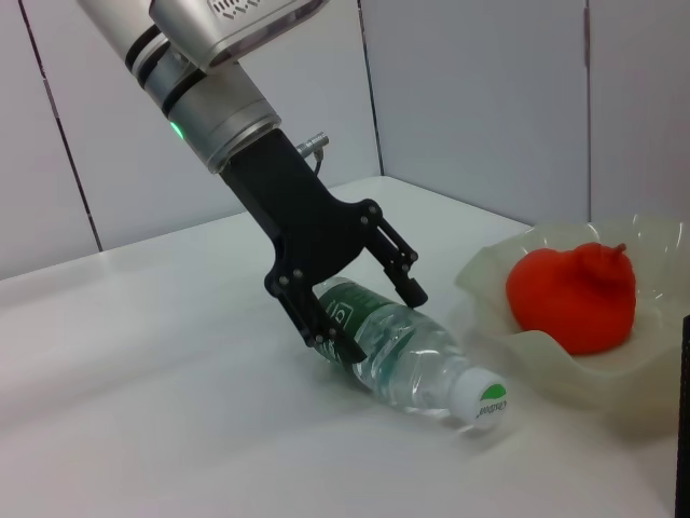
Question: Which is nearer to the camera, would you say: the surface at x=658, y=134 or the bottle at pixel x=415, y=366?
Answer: Pretty sure it's the bottle at pixel x=415, y=366.

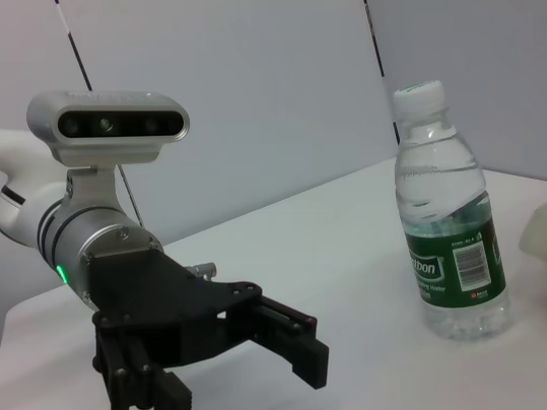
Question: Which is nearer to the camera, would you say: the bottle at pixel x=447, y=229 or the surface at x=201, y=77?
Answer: Pretty sure it's the bottle at pixel x=447, y=229.

